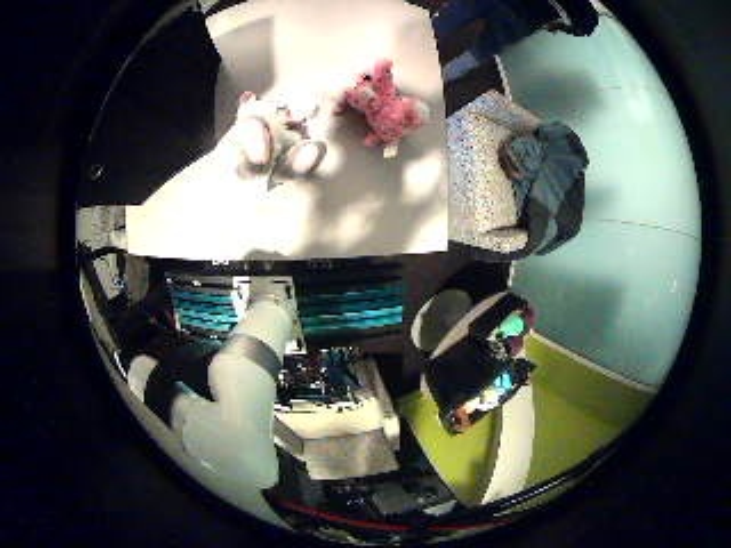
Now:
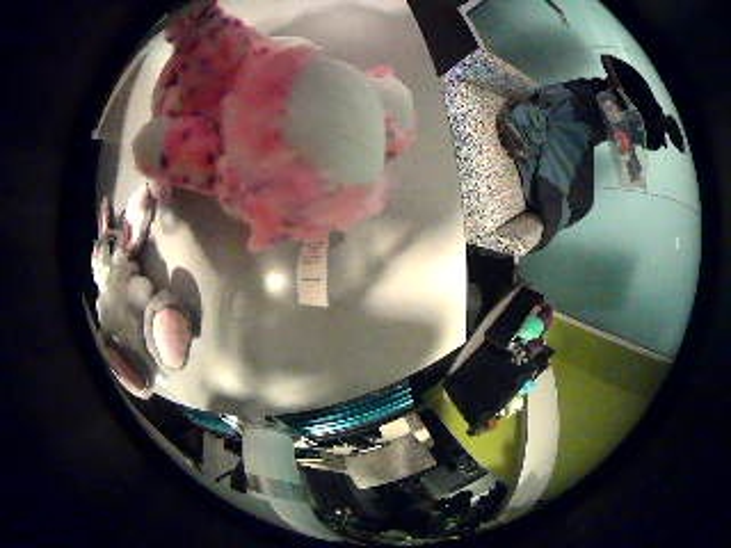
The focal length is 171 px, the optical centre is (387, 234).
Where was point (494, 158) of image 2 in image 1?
[492, 175]
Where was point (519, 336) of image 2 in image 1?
[501, 331]
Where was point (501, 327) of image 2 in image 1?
[484, 321]
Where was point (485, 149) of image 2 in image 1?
[485, 166]
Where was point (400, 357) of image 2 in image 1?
[406, 231]
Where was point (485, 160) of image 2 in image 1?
[483, 174]
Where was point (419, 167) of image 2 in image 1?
[428, 140]
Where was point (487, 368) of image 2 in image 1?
[468, 357]
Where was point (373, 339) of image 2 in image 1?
[396, 208]
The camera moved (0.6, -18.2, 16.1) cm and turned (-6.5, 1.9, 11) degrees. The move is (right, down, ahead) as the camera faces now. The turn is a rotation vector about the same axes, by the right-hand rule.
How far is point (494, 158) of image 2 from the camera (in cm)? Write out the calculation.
Same point in image 1: (492, 175)
Lens distortion: too large to triangulate
Depth ≈ 60.4 cm
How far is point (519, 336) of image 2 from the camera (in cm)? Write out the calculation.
Same point in image 1: (501, 331)
Lens distortion: too large to triangulate
Depth ≈ 59.6 cm
